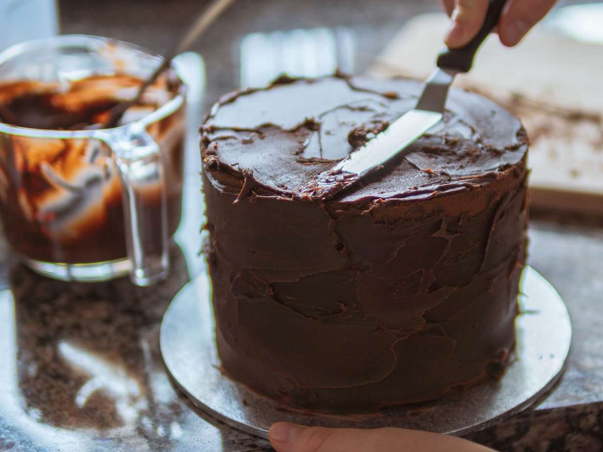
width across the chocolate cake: 0.18 m.
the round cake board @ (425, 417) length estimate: 0.21 m.
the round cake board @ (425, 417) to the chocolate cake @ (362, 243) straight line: 0.11 m.
